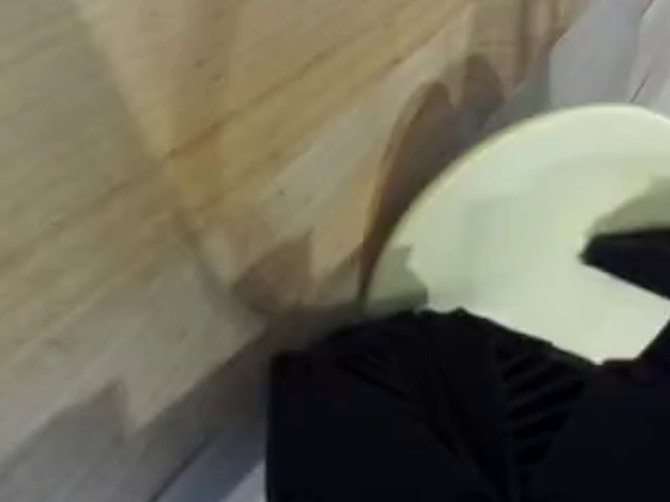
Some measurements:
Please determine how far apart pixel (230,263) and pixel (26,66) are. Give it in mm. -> 61 mm.
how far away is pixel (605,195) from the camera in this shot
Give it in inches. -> 8.2 in.
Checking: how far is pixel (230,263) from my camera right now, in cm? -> 14.0 cm.
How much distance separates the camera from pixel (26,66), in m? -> 0.088 m.
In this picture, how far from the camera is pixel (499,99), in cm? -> 24.7 cm.
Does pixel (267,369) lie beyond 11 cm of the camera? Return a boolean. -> True
